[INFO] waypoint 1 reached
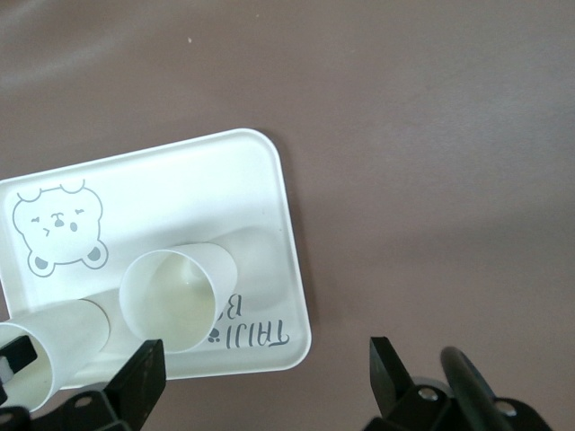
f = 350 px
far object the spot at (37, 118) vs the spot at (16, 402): spot at (37, 118)
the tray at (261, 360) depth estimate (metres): 0.33
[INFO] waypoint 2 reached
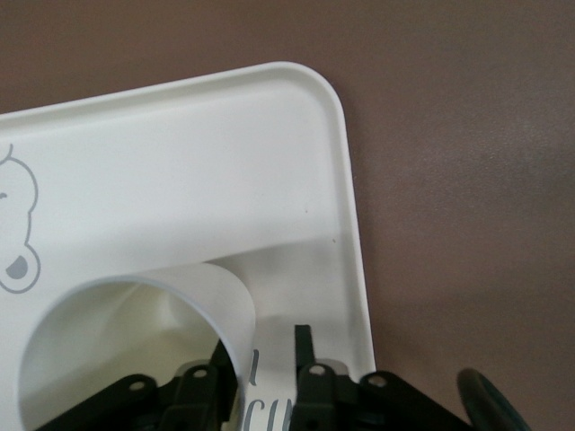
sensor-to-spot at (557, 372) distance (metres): 0.17
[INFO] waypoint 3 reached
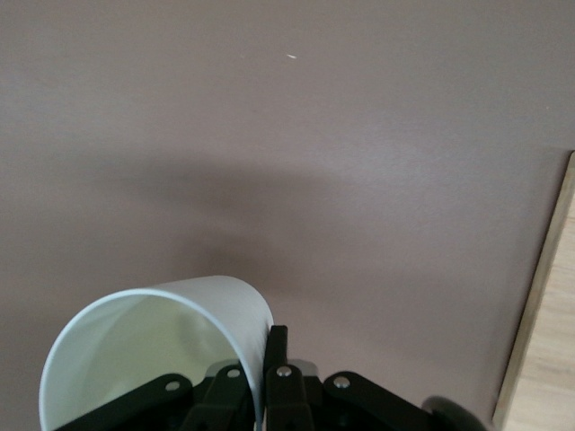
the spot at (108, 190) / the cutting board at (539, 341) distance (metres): 0.38
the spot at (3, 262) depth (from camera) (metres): 0.31
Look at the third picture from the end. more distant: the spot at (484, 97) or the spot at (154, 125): spot at (154, 125)
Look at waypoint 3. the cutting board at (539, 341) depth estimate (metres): 0.27
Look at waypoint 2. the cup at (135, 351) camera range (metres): 0.17
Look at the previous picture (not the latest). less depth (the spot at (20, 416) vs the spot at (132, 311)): spot at (20, 416)
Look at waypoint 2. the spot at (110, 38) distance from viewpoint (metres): 0.20
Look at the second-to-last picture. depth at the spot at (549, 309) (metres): 0.17
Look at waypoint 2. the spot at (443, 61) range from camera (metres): 0.18
